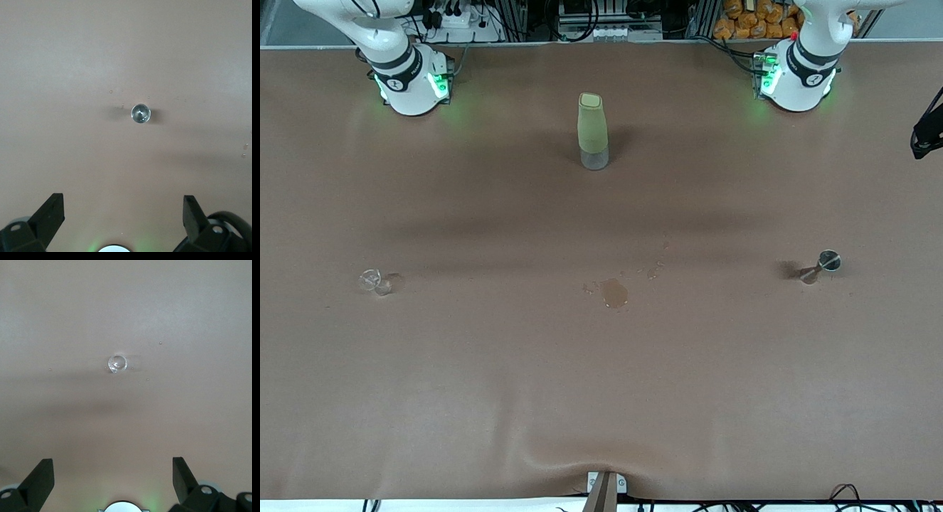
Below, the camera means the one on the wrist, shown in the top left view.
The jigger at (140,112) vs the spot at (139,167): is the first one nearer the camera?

yes

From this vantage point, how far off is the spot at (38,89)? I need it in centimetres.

Somewhere near 63.3 cm.

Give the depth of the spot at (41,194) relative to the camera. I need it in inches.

Estimated at 27.1 in.

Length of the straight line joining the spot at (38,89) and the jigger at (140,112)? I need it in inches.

It comes to 13.1 in.

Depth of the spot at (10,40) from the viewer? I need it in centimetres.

Looks like 61.6 cm.

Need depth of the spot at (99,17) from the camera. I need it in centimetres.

Somewhere near 58.7 cm.

